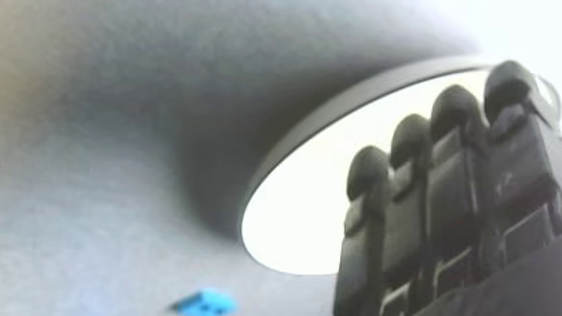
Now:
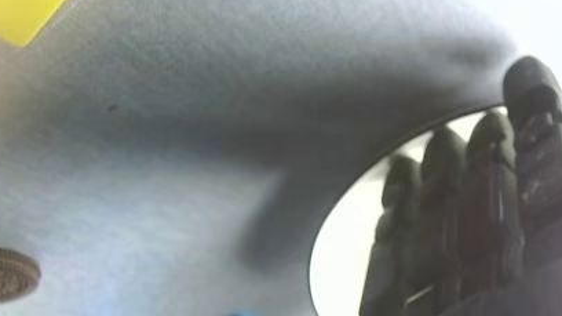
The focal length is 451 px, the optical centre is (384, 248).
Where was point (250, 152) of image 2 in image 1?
[144, 106]
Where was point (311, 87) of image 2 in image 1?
[185, 26]
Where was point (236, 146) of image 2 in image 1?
[127, 101]
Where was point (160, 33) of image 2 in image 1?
out of view
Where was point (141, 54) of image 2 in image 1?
out of view
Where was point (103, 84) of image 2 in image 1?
out of view
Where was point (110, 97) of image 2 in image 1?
out of view
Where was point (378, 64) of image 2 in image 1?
out of view
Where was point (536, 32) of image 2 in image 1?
out of view
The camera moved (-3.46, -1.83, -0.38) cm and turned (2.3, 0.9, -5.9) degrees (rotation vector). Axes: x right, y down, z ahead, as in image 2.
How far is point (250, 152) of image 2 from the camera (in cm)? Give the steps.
In image 1: (144, 106)
Lens distortion: small
Without the rotation = (144, 106) rotated by (-2.3, -0.9, 5.9) degrees = (153, 101)
Parallax in x = 153 - 250 = -97 px
Pixels from centre = 153 - 384 = -231 px
Depth = (focal length * move right - pixels from centre * move ahead) / parallax = (451 * (-3.46) - (-231) * (-0.38)) / (-97) = (-1560.46 - 87.78) / (-97) = -1648.24 / (-97) = 17.0 cm
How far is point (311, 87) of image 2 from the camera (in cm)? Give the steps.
In image 1: (185, 26)
Lens distortion: small
Without the rotation = (185, 26) rotated by (-2.3, -0.9, 5.9) degrees = (203, 27)
Parallax in x = 203 - 311 = -108 px
Pixels from centre = 203 - 384 = -181 px
Depth = (focal length * move right - pixels from centre * move ahead) / parallax = (451 * (-3.46) - (-181) * (-0.38)) / (-108) = (-1560.46 - 68.78) / (-108) = -1629.24 / (-108) = 15.1 cm
